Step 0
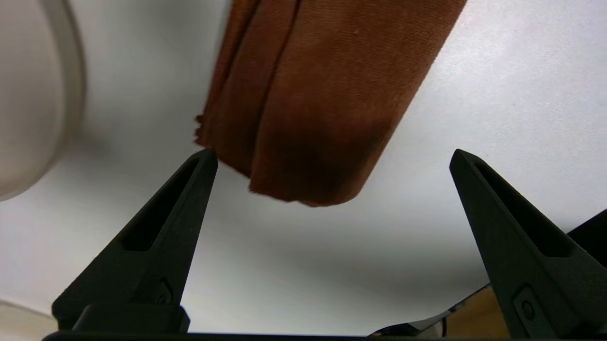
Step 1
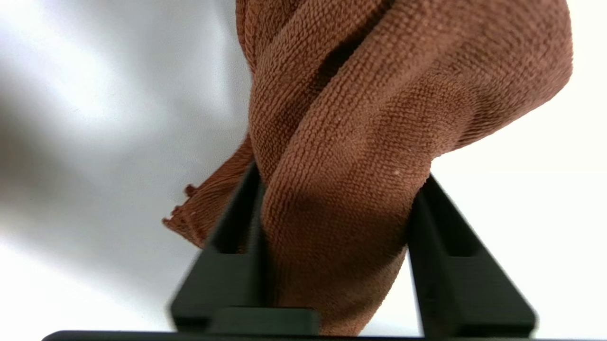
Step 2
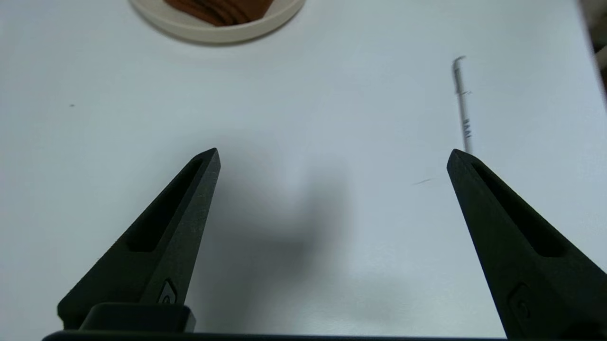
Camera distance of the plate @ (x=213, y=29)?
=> ~0.295 m
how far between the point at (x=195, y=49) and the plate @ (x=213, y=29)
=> ~0.036 m
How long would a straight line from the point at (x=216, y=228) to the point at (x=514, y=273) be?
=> ~0.212 m
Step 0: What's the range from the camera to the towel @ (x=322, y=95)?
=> ~0.153 m
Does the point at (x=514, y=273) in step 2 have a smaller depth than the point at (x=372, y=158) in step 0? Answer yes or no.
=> yes
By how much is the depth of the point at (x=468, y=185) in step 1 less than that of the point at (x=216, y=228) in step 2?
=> 0.118 m
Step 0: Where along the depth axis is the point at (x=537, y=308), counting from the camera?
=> ~0.077 m
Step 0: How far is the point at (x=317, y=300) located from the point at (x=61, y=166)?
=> ~0.219 m
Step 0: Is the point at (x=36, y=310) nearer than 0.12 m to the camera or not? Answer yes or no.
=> no
